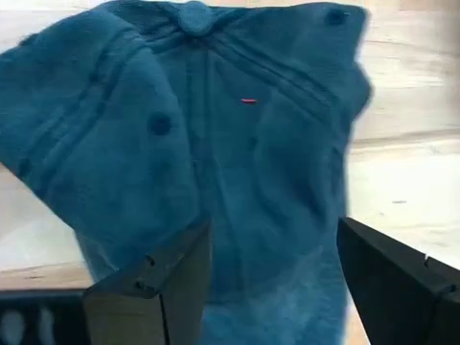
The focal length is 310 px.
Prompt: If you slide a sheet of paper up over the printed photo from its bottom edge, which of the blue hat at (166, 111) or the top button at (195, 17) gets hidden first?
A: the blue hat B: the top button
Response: A

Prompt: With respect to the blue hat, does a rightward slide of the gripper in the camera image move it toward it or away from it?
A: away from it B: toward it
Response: A

